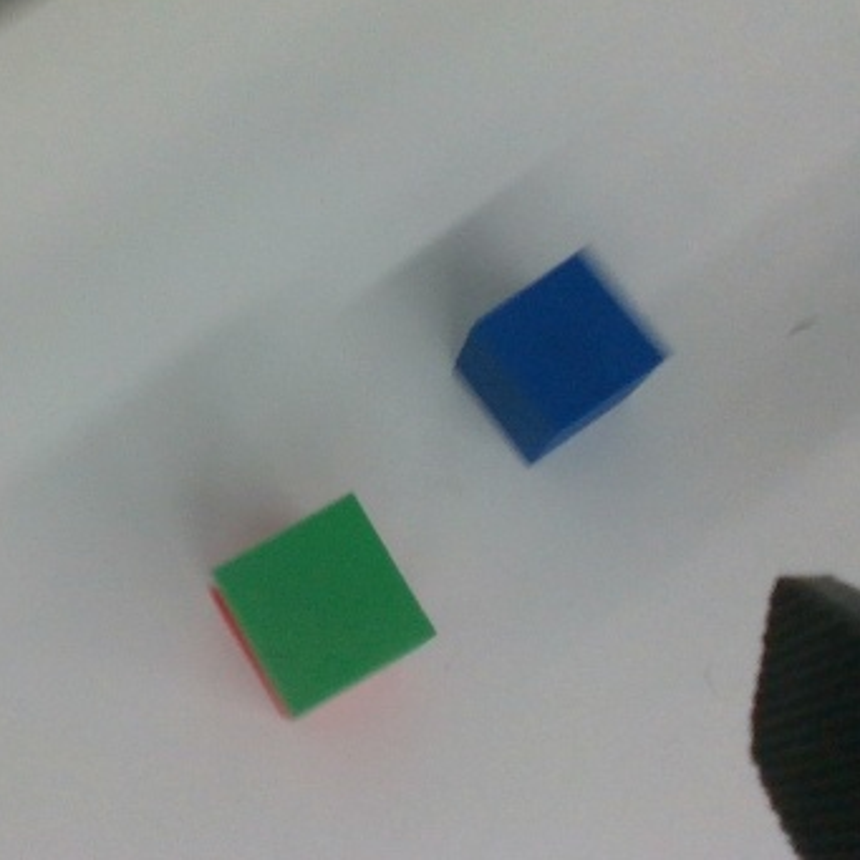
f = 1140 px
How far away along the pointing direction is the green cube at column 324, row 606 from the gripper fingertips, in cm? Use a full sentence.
The axial distance from the jaws to the green cube at column 324, row 606 is 19.6 cm.

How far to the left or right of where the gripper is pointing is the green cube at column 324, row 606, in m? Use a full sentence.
The left/right gap between the gripper fingers and the green cube at column 324, row 606 measures 0.015 m right.

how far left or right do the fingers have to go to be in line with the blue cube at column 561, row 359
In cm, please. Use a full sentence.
In the left-right direction, the blue cube at column 561, row 359 is displaced from the claw by 10.5 cm right.

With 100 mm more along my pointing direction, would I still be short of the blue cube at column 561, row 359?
yes

